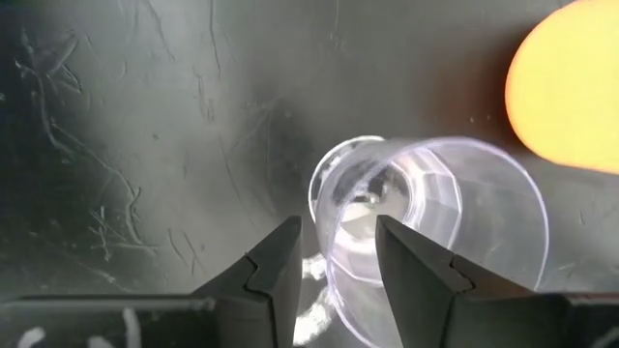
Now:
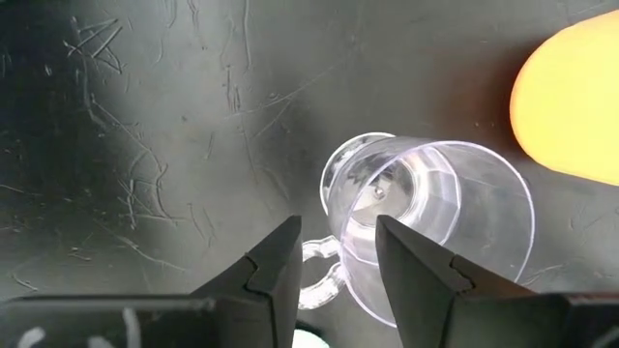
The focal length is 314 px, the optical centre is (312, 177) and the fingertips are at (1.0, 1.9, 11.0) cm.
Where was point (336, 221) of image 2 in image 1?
[326, 234]
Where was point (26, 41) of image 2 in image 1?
out of view
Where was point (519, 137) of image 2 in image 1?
[518, 130]
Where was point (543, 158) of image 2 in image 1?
[545, 151]
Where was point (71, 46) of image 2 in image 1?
[24, 67]
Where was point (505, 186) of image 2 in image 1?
[510, 183]
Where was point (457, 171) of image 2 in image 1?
[455, 172]
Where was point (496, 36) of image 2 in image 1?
[484, 23]
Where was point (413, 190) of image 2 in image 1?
[409, 196]
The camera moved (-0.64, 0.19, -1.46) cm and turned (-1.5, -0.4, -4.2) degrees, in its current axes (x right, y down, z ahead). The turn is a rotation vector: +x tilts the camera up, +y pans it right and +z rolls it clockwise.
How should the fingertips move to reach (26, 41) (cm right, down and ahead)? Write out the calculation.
In image 1: out of view, so can't triangulate
Depth by eye ≈ 16.2 cm
Right of the camera ≈ -14.9 cm
Down from the camera ≈ -7.1 cm
From the fingertips = (right, down, depth) - fingertips = (-14.9, -7.1, 16.2) - (1.0, 1.9, 11.0) = (-15.9, -9.0, 5.2) cm
Between the fingers? no
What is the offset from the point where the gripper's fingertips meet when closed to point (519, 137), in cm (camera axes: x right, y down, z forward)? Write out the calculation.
In image 1: (518, 130)
Lens distortion: small
With the camera's turn undone = (518, 130) rotated by (1.5, 0.4, 4.2) degrees = (525, 137)
Shift in x = 525 - 519 = 6 px, too small to triangulate
Depth by eye ≈ 17.9 cm
Right of the camera ≈ 12.0 cm
Down from the camera ≈ -2.3 cm
From the fingertips = (right, down, depth) - fingertips = (12.0, -2.3, 17.9) - (1.0, 1.9, 11.0) = (11.0, -4.2, 6.9) cm
Between the fingers? no
